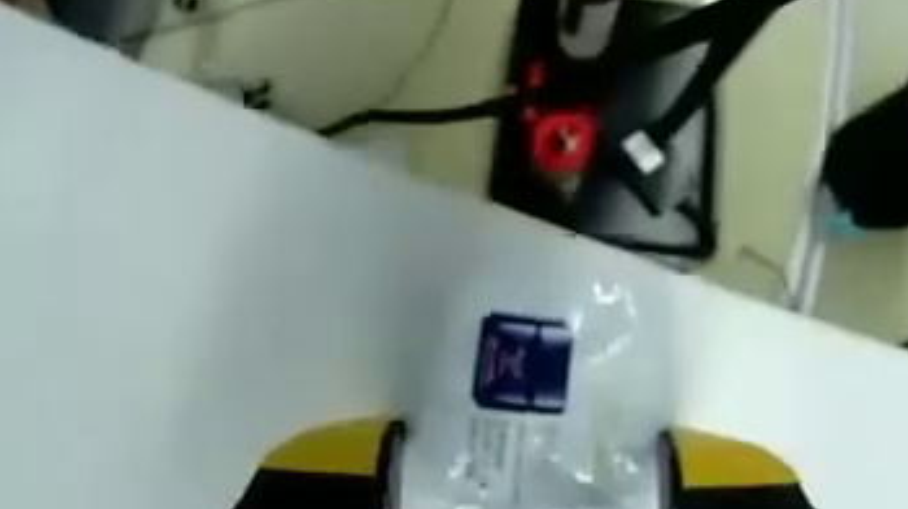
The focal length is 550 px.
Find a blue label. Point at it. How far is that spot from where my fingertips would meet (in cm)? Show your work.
Where the fingertips would meet: pixel (574, 401), depth ≈ 12.8 cm
Blue label: pixel (525, 357), depth ≈ 11.3 cm
Ahead = object depth - fingertip depth = 11.3 - 12.8 = -1.5 cm
Right of the fingertips ≈ -1.2 cm
Down from the fingertips ≈ -1.7 cm
Distance = sqrt(ahead^2 + right^2 + down^2) = sqrt((-1.5)^2 + (-1.2)^2 + (-1.7)^2) = 2.6 cm
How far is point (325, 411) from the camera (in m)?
0.115
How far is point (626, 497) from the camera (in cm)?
11.1
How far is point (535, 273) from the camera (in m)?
0.122
